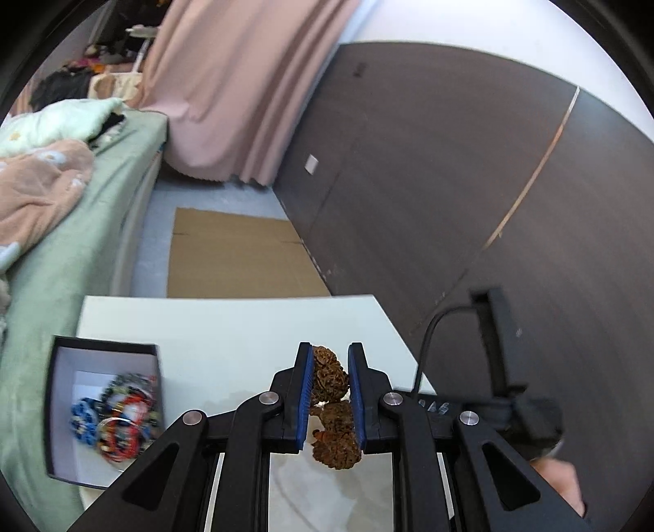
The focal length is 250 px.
Operator: Which one is more distant from the lens: the spot at pixel [303, 294] or the white table at [229, 327]? Answer in a sentence.
Robot: Of the spot at pixel [303, 294] and the white table at [229, 327], the one with the larger depth is the spot at pixel [303, 294].
Operator: How far away from the viewer does the dark wooden wall at [450, 184] sit? Answer in a sentence.
Robot: Measured from the camera, the dark wooden wall at [450, 184] is 649 mm away.
Operator: closer to camera: the spot at pixel [220, 234] or the spot at pixel [300, 414]? Answer in a sentence.
Robot: Of the spot at pixel [300, 414] and the spot at pixel [220, 234], the one nearer the lens is the spot at pixel [300, 414].
Operator: Camera distance of the spot at pixel [415, 148]? Answer in a sentence.
Robot: The image puts the spot at pixel [415, 148] at a depth of 744 mm.
Operator: Is it the spot at pixel [199, 236] or the spot at pixel [234, 173] that's farther from the camera? Answer in a sentence.
Robot: Ranking the spot at pixel [199, 236] and the spot at pixel [234, 173] by depth, the farther comes out as the spot at pixel [234, 173].
Operator: Please tell me the depth of the spot at pixel [204, 191] as seen from the camera. Answer in a sentence.
Robot: The range from the camera to the spot at pixel [204, 191] is 1315 mm.
Operator: how far is the white table at [229, 327] from the spot at pixel [204, 191] in real life
Answer in a sentence.
Robot: The direct distance between the spot at pixel [204, 191] and the white table at [229, 327] works out to 1370 mm.
